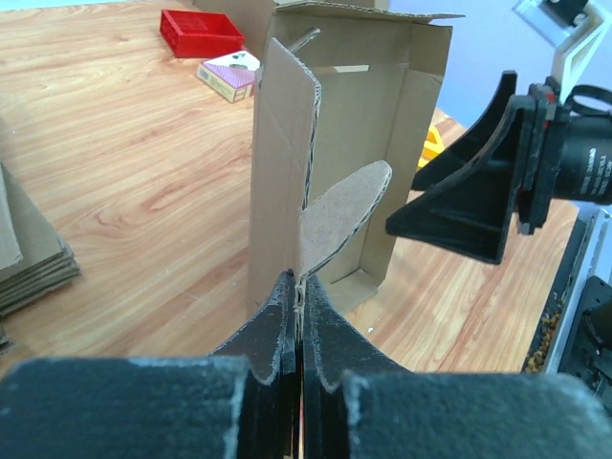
- camera-to-surface at (x=417, y=119) distance: 315 millimeters
- the surface at (x=6, y=287) camera range: 257 millimeters
- distance from the surface at (x=394, y=206) to the surface at (x=241, y=211): 153 millimeters
- measured depth of the surface at (x=474, y=200): 260 millimeters
- farther one between the surface at (x=379, y=290) and the surface at (x=96, y=278): the surface at (x=379, y=290)
